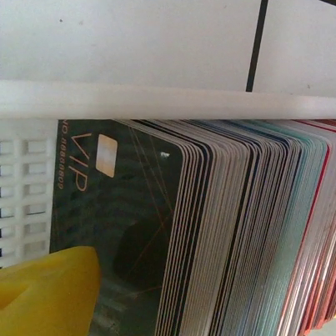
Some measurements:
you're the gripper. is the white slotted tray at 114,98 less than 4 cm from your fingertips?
no
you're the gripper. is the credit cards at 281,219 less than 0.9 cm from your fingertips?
no
